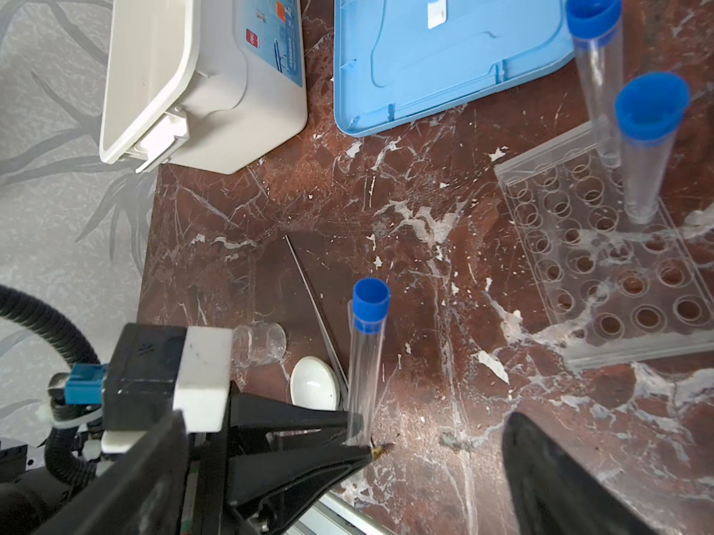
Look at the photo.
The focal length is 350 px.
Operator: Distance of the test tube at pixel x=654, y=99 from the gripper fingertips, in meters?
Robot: 0.126 meters away.
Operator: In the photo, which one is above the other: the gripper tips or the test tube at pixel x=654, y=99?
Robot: In the photo, the test tube at pixel x=654, y=99 is above the gripper tips.
